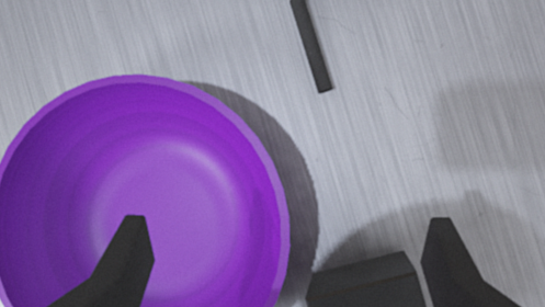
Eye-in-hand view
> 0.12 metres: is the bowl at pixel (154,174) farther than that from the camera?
Yes.
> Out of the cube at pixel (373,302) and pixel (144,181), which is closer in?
The cube at pixel (373,302).
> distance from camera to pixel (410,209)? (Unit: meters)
0.188 metres.
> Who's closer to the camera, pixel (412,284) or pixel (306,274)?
Pixel (412,284).
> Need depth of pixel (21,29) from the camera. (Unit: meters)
0.216 metres.
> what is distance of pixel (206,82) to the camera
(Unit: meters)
0.202 metres.
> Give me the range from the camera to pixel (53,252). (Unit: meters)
0.198 metres.
